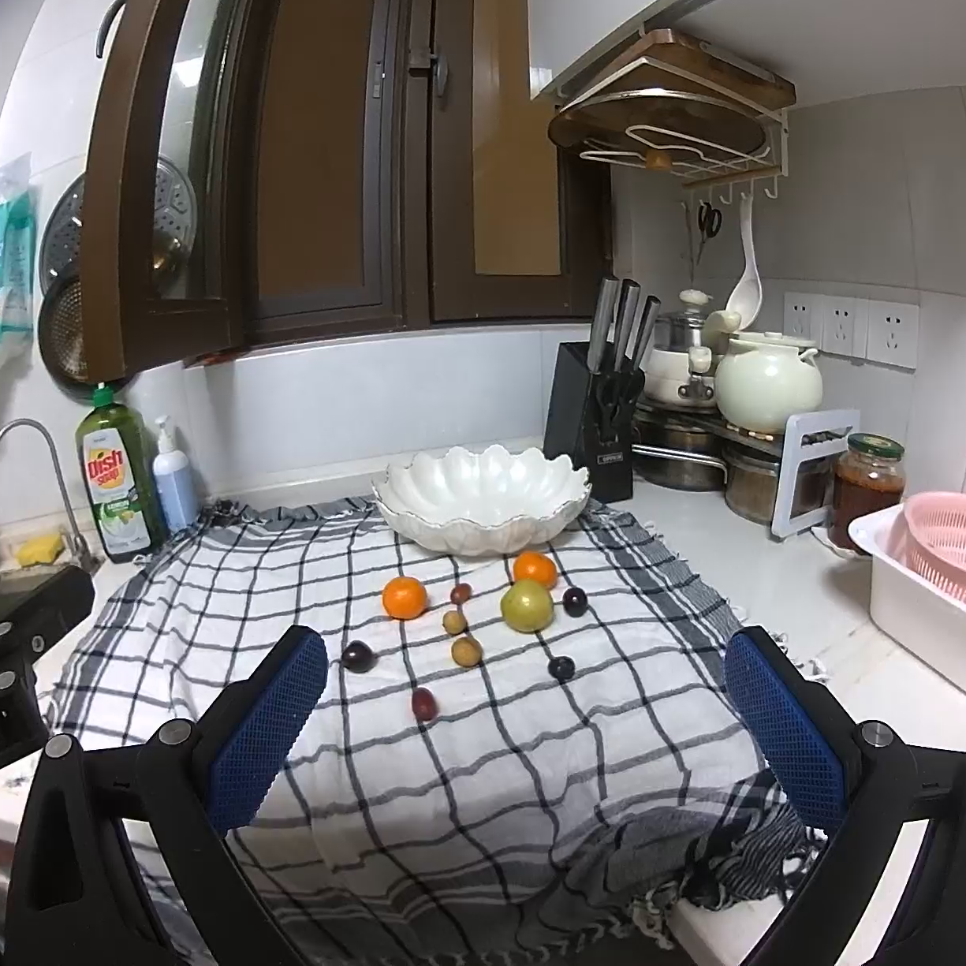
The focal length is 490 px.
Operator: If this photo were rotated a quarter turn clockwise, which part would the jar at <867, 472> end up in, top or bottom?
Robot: bottom
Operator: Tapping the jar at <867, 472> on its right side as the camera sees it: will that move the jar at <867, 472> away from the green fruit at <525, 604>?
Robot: no
